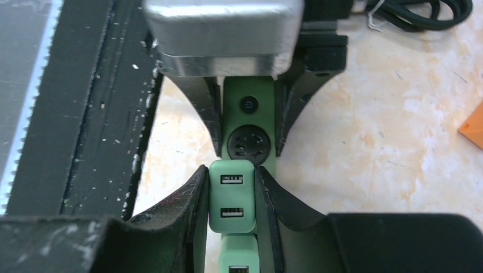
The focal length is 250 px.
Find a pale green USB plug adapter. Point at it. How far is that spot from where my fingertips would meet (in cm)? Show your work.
Where the fingertips would meet: pixel (235, 172), depth ≈ 14.9 cm
Pale green USB plug adapter: pixel (232, 173), depth ≈ 13.3 cm
Ahead = object depth - fingertip depth = 13.3 - 14.9 = -1.6 cm
Right of the fingertips ≈ -0.1 cm
Down from the fingertips ≈ -0.2 cm
Straight-line distance = √(ahead² + right² + down²) = √((-1.6)² + (-0.1)² + (-0.2)²) = 1.6 cm
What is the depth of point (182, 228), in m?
0.07
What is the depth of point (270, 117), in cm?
21.0
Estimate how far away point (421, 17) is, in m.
0.22
